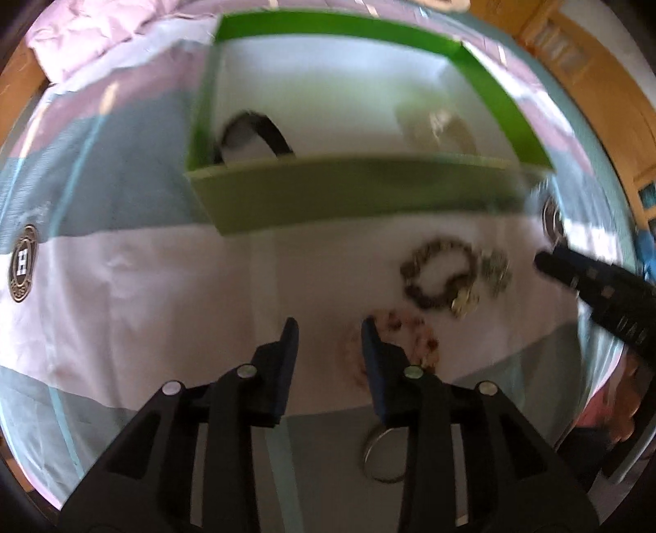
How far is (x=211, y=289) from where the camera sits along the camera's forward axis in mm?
145

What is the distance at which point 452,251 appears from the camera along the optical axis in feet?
0.60

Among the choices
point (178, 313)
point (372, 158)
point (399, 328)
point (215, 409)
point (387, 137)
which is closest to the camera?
point (215, 409)

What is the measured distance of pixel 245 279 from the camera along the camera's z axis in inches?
5.93

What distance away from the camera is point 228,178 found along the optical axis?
0.316 feet

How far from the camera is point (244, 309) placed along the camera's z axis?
0.15 m

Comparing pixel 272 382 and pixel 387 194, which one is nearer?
pixel 272 382

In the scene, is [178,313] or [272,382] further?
[178,313]

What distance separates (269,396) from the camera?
2.72 inches

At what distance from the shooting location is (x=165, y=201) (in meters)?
0.15

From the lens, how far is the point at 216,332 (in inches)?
5.48

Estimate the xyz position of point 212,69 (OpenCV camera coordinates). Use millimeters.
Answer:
(-83, -138, 128)

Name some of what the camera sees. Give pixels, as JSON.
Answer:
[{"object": "reddish bead bracelet", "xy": [410, 332]}]

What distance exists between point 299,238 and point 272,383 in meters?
0.10

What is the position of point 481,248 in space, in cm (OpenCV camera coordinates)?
(13.3, -1.1, 18.9)

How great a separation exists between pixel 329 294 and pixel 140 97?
0.29 m

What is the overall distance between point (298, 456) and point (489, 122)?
35.0 centimetres

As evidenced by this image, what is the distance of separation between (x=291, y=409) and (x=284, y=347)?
7.2 centimetres
